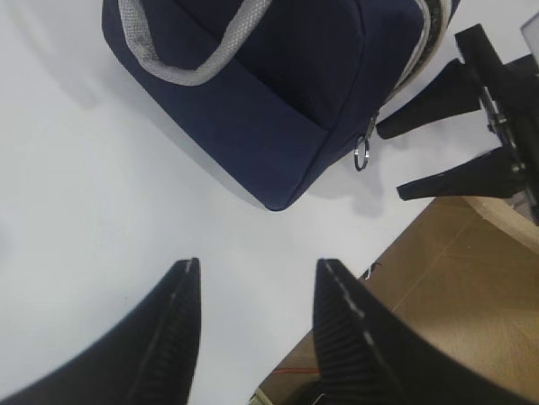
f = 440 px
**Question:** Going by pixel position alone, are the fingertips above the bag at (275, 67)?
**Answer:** no

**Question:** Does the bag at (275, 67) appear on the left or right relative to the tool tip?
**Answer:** right

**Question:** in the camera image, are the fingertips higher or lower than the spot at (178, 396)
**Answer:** higher

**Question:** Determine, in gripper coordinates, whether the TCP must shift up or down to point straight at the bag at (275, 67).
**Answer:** up

